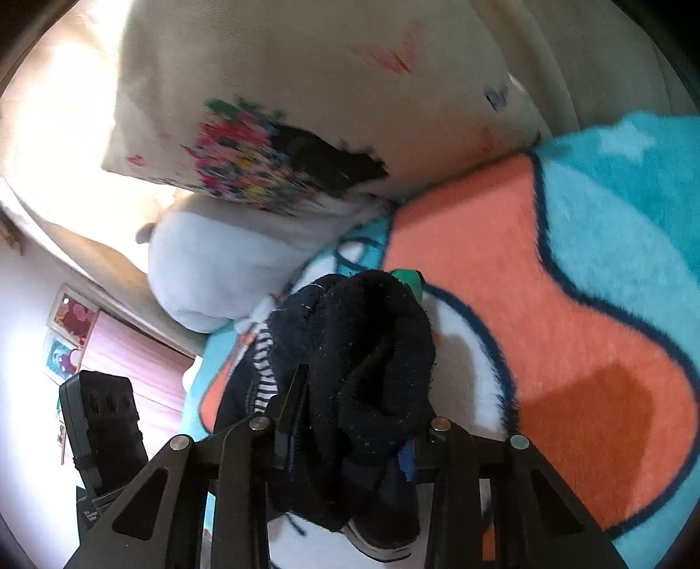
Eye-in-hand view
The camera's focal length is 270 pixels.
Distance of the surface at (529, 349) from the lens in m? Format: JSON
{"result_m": 0.103}
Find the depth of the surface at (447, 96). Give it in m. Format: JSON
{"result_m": 0.117}
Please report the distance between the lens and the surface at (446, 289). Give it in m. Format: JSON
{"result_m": 0.156}
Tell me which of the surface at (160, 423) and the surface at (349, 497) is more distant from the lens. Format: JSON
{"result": "surface at (160, 423)"}
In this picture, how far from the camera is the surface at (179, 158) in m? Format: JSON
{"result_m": 0.167}
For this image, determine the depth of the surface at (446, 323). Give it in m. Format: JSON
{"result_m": 0.145}
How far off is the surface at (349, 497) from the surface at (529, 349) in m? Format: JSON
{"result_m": 0.101}
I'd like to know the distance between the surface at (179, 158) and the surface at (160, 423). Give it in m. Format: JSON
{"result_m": 1.941}
